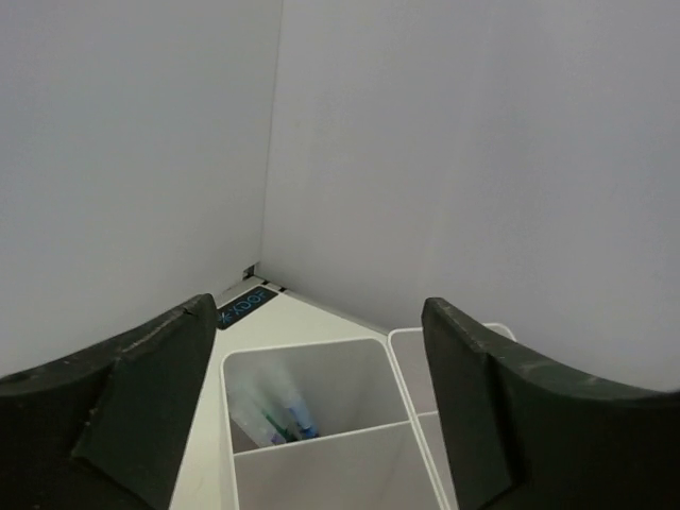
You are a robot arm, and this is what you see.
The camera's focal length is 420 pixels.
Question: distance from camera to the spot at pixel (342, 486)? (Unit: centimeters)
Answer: Roughly 21.9 centimeters.

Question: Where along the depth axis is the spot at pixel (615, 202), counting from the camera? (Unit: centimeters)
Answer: The spot at pixel (615, 202) sits about 40.0 centimeters away.

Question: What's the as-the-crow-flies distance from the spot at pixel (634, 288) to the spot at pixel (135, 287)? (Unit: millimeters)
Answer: Best guess: 510 millimeters.

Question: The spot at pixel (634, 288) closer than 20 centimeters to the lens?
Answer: No

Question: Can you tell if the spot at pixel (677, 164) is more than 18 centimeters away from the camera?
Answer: Yes

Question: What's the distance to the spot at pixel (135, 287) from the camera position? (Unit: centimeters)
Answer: It's roughly 43.5 centimeters from the lens.

